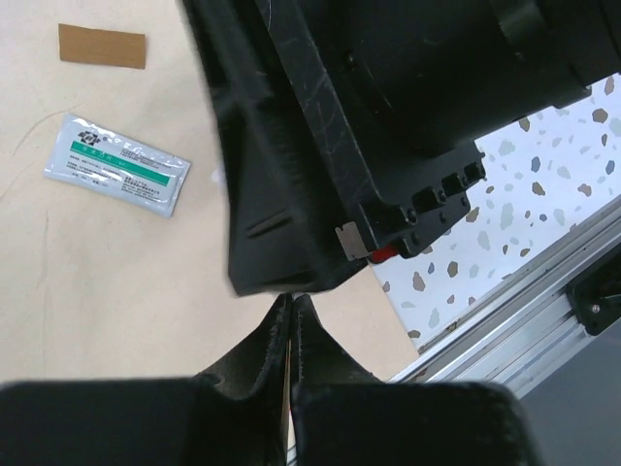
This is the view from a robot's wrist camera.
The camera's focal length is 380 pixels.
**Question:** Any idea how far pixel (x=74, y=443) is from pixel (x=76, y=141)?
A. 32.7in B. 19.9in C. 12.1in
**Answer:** C

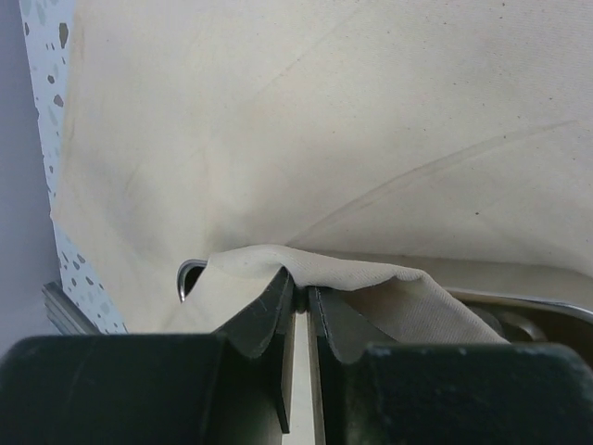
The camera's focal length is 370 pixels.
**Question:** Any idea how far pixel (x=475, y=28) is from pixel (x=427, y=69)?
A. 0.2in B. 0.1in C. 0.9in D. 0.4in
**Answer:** C

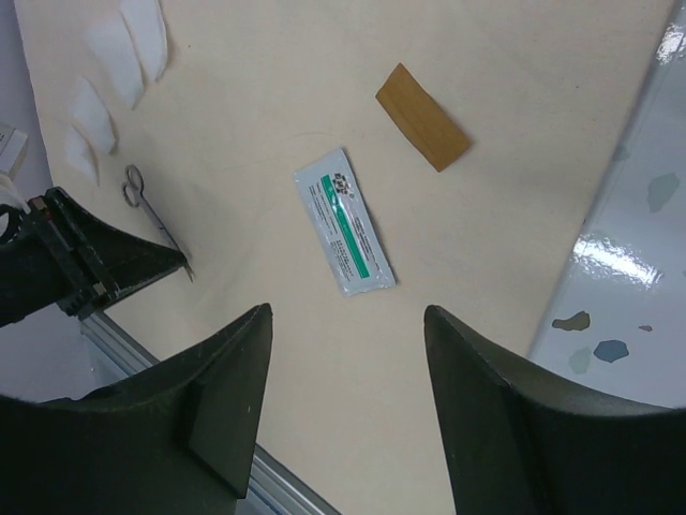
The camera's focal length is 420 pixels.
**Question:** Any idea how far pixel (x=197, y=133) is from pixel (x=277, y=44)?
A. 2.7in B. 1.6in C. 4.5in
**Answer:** C

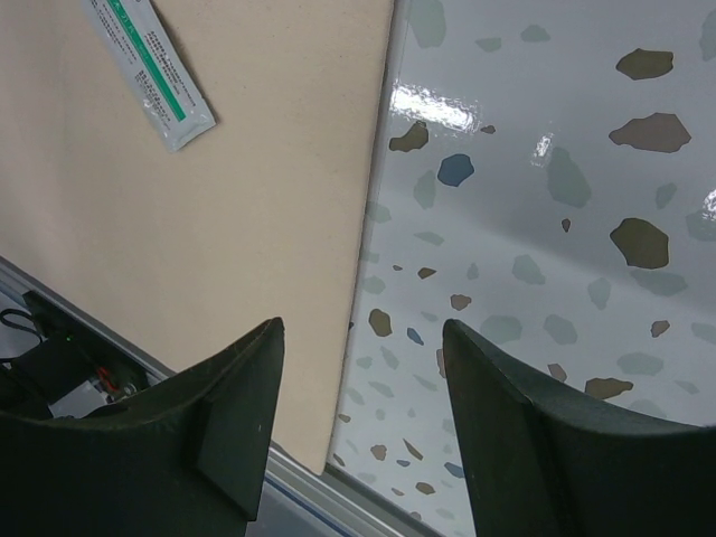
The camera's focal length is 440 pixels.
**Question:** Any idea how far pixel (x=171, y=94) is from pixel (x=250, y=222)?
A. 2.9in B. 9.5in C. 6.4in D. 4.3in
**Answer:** A

